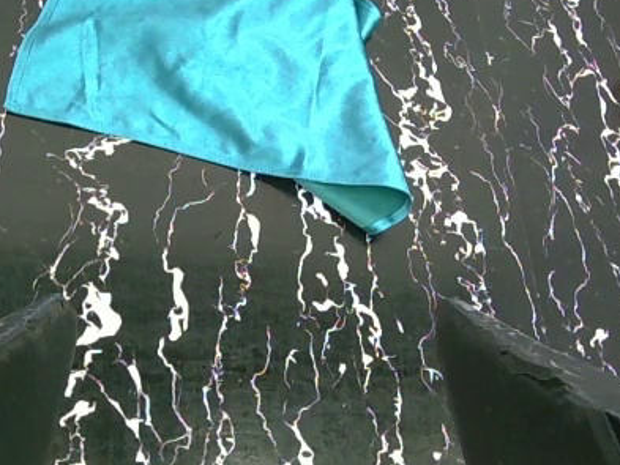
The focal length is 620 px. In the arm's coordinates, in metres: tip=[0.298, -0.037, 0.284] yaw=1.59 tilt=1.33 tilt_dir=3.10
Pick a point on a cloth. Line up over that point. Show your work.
Cloth: at (199, 30)
Spot straight below the gripper: (153, 447)
Gap right in the image ≈ 0.007 m
Gap up in the image ≈ 0.327 m
Image right, in the arm's axes = (cos(yaw), sin(yaw)) = (cos(1.59), sin(1.59)) = (-0.019, 1.000)
Image up, in the arm's axes = (-sin(yaw), cos(yaw)) = (-1.000, -0.019)
Move = gap right × image right + gap up × image up = 0.007 × (-0.019, 1.000) + 0.327 × (-1.000, -0.019) = (-0.327, 0.001) m
Target = tip + move = (0.298, -0.037) + (-0.327, 0.001) = (-0.029, -0.036) m
Length of the move = √((-0.327)² + 0.001²) = 0.327 m
Lined up already (within 0.02 m)? 0.327 ≥ 0.02, so no
